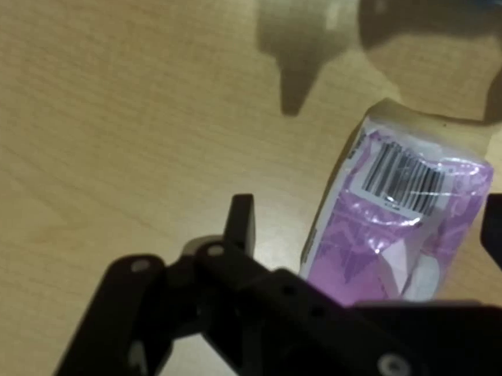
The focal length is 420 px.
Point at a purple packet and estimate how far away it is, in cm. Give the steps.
Position in the image: (403, 201)
Edge pixels: (330, 190), (455, 253)
Apparent size = √((455 − 330)² + (253 − 190)²) = 140 px
True size ≈ 6.2 cm
Distance = focal length × true size ÷ apparent size = 420 × 6.2 ÷ 140 = 18.6 cm
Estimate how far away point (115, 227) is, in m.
0.23
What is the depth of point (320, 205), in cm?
21.5
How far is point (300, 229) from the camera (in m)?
0.22
